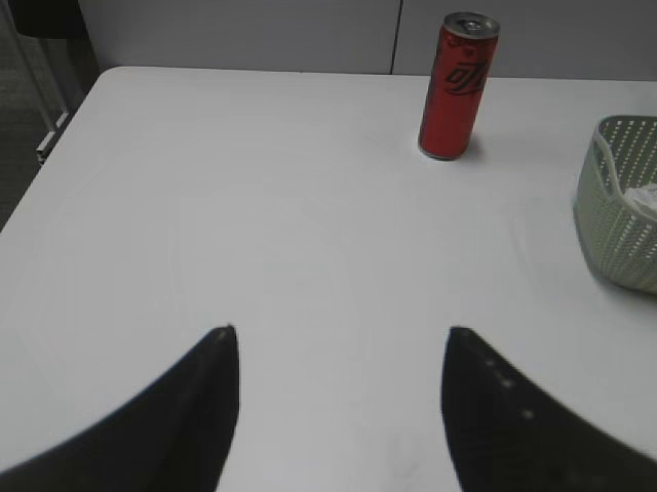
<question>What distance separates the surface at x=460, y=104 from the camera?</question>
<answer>48.9 centimetres, roughly.</answer>
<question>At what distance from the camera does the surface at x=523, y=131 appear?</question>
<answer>The depth is 57.8 centimetres.</answer>
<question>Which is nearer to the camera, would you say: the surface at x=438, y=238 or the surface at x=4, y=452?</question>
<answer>The surface at x=4, y=452 is the nearer one.</answer>
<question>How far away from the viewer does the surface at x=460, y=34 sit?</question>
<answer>That's 44.3 centimetres.</answer>
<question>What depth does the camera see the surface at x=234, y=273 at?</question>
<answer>Looks like 41.2 centimetres.</answer>
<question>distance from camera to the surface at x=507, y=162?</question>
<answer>I'd say 53.8 centimetres.</answer>
